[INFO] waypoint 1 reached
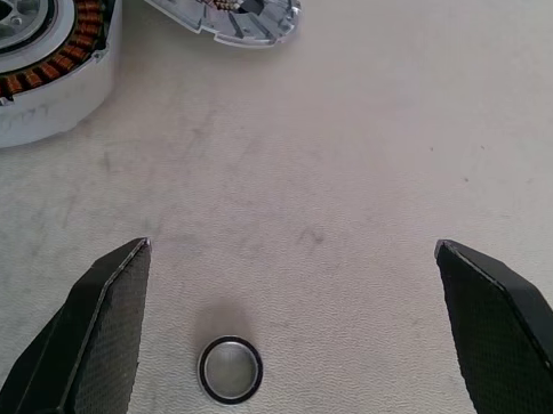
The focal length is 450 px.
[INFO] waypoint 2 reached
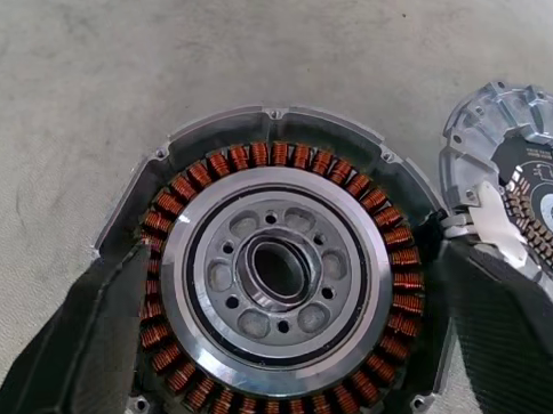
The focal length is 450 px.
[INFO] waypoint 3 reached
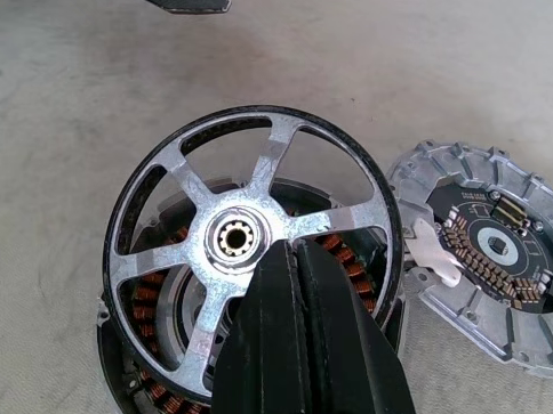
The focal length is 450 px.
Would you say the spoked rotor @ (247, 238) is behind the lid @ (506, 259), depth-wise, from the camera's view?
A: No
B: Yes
A
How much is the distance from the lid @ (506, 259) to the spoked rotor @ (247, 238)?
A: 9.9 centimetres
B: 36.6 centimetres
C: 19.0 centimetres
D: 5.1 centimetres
A
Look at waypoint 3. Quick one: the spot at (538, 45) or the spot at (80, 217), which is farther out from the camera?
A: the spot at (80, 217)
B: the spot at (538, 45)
B
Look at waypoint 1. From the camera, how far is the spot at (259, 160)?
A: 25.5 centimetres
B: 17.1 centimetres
B
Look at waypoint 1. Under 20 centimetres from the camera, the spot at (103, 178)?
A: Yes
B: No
A
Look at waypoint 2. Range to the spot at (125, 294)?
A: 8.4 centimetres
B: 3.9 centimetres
A
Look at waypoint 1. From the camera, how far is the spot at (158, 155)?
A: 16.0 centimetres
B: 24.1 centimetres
A
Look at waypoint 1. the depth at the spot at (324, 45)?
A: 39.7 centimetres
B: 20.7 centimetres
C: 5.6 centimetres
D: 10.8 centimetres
B
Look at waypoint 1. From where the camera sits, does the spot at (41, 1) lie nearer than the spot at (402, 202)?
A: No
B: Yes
B
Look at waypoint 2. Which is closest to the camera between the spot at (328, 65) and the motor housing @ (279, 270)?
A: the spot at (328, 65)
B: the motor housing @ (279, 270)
B
